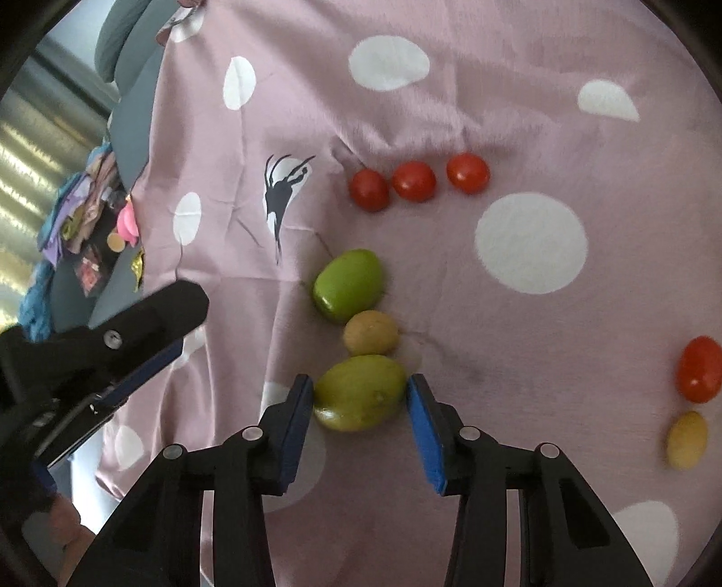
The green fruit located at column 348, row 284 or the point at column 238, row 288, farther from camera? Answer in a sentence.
Of the green fruit located at column 348, row 284 and the point at column 238, row 288, the one sitting further away is the point at column 238, row 288.
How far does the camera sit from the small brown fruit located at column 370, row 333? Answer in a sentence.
The small brown fruit located at column 370, row 333 has a depth from the camera of 12.8 cm.
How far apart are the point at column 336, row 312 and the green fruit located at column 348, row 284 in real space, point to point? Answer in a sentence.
A string stretched from the point at column 336, row 312 to the green fruit located at column 348, row 284 would measure 1.6 cm.
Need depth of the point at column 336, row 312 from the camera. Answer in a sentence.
Looking through the camera, the point at column 336, row 312 is about 14.1 cm away.
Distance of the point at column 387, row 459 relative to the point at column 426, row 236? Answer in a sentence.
A straight line from the point at column 426, row 236 to the point at column 387, row 459 would be 12.5 cm long.
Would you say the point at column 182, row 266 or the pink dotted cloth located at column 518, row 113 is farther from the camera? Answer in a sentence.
From the camera's viewpoint, the farther of the point at column 182, row 266 and the pink dotted cloth located at column 518, row 113 is the point at column 182, row 266.
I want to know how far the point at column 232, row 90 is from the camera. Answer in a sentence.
The distance between the camera and the point at column 232, row 90 comes out to 21.8 cm.
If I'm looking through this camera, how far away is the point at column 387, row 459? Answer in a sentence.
The camera sees the point at column 387, row 459 at a depth of 11.8 cm.
